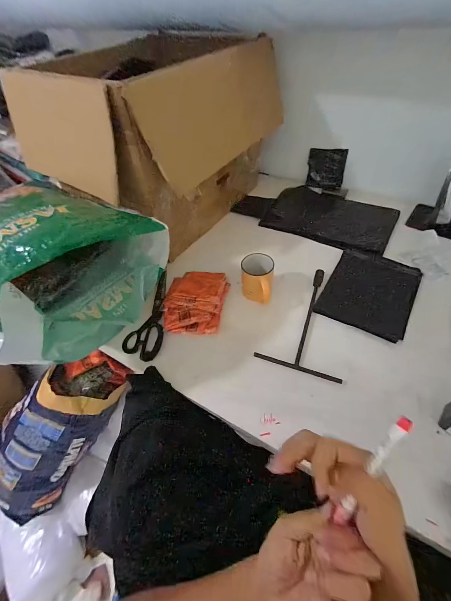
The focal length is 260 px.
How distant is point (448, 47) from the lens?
66.0 centimetres

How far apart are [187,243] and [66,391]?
24.95 inches

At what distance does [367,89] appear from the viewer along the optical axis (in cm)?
82.7

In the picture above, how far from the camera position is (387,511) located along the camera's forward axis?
204mm

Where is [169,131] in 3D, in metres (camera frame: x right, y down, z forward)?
(-0.143, -0.432, 0.666)

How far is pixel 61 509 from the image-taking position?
103.0 centimetres

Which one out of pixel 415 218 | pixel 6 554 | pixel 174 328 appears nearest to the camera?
pixel 174 328

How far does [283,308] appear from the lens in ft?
2.157

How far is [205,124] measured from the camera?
695 mm

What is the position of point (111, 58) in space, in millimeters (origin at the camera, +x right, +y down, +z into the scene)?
(-334, -707, 763)

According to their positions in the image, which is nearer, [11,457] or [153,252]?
[153,252]

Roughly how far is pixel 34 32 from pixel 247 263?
134.7 cm

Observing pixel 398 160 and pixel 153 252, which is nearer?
pixel 153 252

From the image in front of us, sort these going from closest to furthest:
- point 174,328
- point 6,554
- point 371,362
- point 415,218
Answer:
1. point 371,362
2. point 174,328
3. point 415,218
4. point 6,554

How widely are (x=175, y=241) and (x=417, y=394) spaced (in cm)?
67.2

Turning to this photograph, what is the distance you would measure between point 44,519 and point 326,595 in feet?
4.095

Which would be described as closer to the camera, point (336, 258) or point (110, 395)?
point (336, 258)

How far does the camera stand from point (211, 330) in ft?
2.004

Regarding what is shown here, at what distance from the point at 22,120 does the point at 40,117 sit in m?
0.048

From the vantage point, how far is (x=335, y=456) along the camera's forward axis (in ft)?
0.734

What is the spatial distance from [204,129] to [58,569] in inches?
62.44

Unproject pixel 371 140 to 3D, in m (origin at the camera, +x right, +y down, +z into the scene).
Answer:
(0.495, -0.544, 0.884)

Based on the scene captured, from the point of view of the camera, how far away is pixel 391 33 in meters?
0.724
